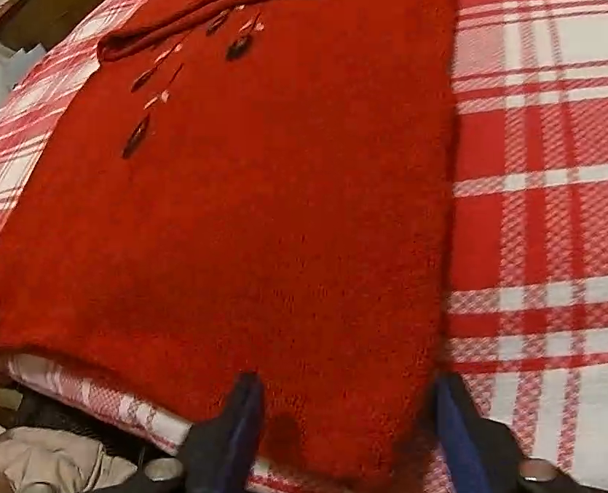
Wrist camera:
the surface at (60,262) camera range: 22.7 cm
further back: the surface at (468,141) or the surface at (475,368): the surface at (468,141)
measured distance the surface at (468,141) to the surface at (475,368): 7.9 cm
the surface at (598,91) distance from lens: 12.7 cm
